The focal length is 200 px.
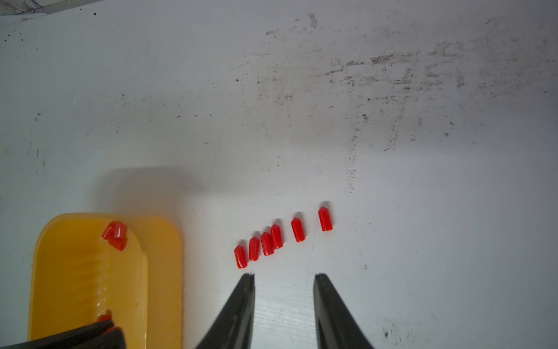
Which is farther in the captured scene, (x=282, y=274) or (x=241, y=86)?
(x=241, y=86)

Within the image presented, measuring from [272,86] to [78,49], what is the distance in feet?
1.130

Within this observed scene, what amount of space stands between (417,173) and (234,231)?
0.698 ft

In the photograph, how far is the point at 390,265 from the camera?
0.666 ft

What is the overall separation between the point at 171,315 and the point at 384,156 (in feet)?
0.961

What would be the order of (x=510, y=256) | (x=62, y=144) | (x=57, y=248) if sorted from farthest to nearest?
(x=62, y=144)
(x=57, y=248)
(x=510, y=256)

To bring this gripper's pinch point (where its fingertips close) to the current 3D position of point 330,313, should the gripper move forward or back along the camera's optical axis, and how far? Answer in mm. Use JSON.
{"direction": "back", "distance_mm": 26}

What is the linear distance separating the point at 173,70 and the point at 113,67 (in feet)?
0.362

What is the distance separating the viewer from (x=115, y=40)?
30.6cm

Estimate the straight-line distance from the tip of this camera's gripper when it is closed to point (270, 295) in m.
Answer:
0.155

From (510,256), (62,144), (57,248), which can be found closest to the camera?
(510,256)

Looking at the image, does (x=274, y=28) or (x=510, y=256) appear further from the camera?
(x=274, y=28)

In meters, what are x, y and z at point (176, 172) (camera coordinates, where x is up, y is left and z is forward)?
(0.001, 0.139, 0.265)

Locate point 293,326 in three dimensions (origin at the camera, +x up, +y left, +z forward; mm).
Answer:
(-159, -16, 219)

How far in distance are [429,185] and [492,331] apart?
13.5 cm

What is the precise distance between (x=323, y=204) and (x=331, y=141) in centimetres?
6.8

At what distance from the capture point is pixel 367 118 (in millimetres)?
218

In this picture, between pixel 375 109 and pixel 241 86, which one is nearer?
pixel 375 109

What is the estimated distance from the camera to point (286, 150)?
235 millimetres

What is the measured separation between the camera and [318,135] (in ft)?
0.748

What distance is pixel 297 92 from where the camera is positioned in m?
0.237

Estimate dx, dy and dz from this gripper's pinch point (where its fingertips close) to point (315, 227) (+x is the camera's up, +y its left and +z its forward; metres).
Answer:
(-0.006, -0.040, 0.126)

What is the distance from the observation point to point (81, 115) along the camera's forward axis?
309 mm

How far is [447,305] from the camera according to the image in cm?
19.1

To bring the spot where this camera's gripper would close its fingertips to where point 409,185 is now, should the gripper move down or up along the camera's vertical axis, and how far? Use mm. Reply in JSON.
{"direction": "up", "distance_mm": 39}

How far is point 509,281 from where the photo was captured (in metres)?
0.182

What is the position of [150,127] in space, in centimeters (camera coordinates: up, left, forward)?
(6.1, 18.5, 28.0)
